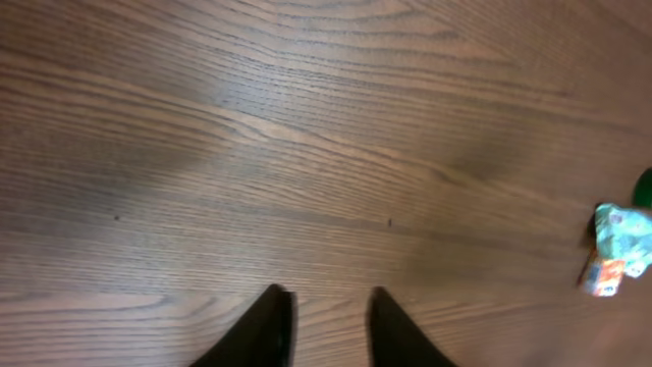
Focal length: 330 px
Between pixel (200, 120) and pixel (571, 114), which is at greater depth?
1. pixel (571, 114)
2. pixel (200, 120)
1. pixel (571, 114)
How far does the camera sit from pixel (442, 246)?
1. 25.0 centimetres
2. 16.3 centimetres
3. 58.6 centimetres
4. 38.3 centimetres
4. 38.3 centimetres
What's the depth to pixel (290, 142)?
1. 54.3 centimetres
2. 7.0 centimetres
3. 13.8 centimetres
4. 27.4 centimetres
4. 27.4 centimetres
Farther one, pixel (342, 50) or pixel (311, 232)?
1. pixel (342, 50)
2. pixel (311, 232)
2. pixel (311, 232)
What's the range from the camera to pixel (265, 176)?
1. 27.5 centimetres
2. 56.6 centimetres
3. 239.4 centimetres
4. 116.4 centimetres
1. 27.5 centimetres
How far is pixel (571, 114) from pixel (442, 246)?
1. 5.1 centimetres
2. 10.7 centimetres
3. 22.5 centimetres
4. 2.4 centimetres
3. 22.5 centimetres
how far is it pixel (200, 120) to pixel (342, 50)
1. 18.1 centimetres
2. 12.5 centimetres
2. 12.5 centimetres
